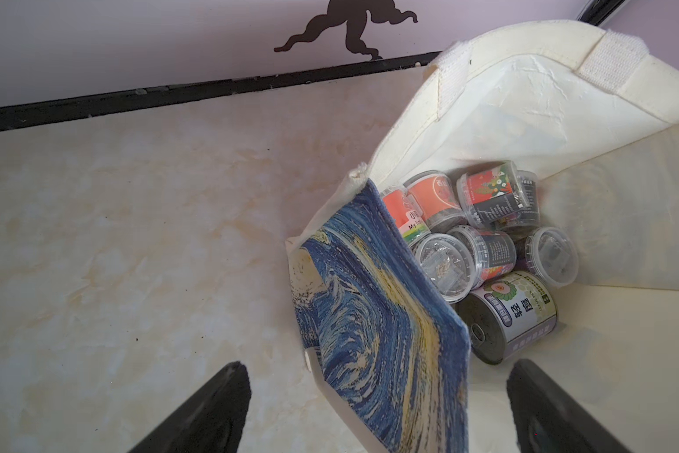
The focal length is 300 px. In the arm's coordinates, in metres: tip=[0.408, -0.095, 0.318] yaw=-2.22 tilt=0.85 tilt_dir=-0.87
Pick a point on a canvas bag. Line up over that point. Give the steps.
Canvas bag: pixel (635, 189)
Going straight down, the gripper lands at: (318, 345)
Offset right in the picture ~ 0.303 m
Offset up in the picture ~ 0.142 m
Picture right, in the arm's axes = (cos(yaw), sin(yaw)) = (cos(-2.22), sin(-2.22)) = (-0.605, -0.797)
Picture up, in the arm's axes = (-sin(yaw), cos(yaw)) = (0.797, -0.605)
Move = offset right * picture right + offset up * picture up = 0.303 * (-0.605, -0.797) + 0.142 * (0.797, -0.605) = (-0.070, -0.327) m
New position = tip + move = (0.408, -0.095) + (-0.070, -0.327) = (0.338, -0.422) m
Length of the move = sqrt((-0.070)**2 + (-0.327)**2) = 0.334 m
Lined up before moving (within 0.02 m)? 0.334 >= 0.02, so no
